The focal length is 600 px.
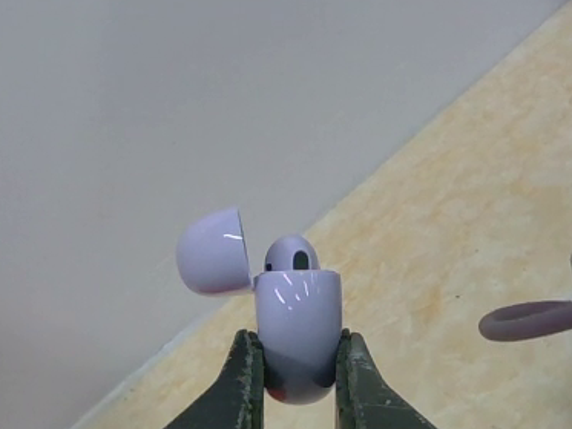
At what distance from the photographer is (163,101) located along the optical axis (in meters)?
0.644

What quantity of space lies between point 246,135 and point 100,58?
173 millimetres

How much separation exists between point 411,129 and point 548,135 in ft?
0.651

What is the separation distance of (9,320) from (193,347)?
0.196 meters

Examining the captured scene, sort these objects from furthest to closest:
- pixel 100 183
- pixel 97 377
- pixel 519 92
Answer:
pixel 519 92, pixel 97 377, pixel 100 183

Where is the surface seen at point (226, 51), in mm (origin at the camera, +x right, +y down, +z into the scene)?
(-63, -173, 661)

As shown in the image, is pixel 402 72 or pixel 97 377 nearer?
pixel 97 377

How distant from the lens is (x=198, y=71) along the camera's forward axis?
65.3cm

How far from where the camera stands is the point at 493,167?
25.15 inches

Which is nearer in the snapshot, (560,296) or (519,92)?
(560,296)

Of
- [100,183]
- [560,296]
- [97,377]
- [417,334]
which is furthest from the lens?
[97,377]

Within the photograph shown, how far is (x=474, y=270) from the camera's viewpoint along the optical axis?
0.530 metres

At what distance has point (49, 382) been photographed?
25.89 inches

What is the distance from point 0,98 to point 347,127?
1.257ft

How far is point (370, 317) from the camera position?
1.820ft

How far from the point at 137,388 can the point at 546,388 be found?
0.456 m

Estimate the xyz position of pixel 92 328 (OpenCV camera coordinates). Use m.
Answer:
(-0.216, 0.128, 0.666)

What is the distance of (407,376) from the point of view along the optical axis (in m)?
0.474

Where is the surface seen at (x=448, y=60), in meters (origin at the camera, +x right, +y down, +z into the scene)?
(0.212, -0.199, 0.793)

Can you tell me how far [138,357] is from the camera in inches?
27.47

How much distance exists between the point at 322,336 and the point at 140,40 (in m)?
0.551

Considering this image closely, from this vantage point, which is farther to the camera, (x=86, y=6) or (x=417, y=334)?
(x=86, y=6)

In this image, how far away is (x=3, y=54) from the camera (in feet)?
1.868
